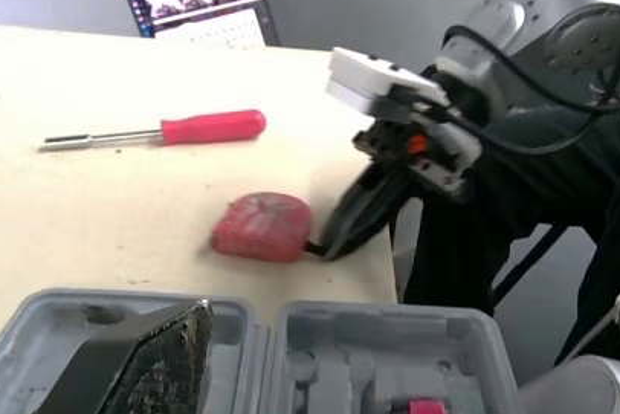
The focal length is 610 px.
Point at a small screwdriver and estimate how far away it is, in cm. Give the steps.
Pixel: (242, 124)
Edge pixels: (44, 143), (265, 123)
Apparent size = sqrt((265 - 44)^2 + (143 - 123)^2) = 222 px
True size ≈ 17.5 cm
Distance from the camera = focal length * true size / apparent size = 610 * 17.5 / 222 = 48.1 cm
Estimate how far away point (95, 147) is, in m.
0.48
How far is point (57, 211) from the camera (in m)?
0.41
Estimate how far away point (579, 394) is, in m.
0.40
